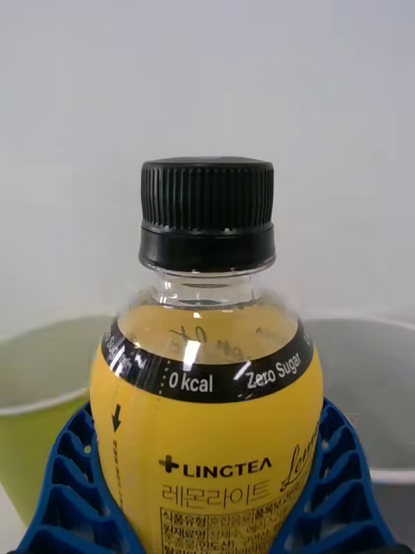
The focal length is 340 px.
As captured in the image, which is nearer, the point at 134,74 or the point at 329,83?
the point at 329,83

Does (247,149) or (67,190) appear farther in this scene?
(67,190)

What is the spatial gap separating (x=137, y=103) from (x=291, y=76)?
164 mm

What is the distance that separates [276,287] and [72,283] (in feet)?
0.896

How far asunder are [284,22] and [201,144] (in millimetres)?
126

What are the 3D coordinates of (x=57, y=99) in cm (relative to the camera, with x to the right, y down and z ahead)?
(-17.1, -20.6, 38.7)

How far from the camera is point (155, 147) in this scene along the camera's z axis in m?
0.371

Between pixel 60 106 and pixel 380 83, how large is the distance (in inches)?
13.22

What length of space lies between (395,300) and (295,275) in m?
0.098

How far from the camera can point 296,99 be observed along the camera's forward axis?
1.014 feet

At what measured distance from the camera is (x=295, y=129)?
315 mm

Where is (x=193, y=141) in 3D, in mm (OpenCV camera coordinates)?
(-14, -142, 353)

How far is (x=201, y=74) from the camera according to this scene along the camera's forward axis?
0.334 m

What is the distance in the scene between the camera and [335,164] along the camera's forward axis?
1.002 ft

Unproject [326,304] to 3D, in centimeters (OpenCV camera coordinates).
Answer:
(12.4, 2.7, 35.1)

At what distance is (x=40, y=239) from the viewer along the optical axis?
448 mm

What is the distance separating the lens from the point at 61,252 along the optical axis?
17.58 inches

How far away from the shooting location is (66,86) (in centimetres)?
38.0

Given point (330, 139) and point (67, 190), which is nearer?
point (330, 139)

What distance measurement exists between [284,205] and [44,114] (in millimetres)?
300

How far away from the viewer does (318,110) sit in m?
0.305
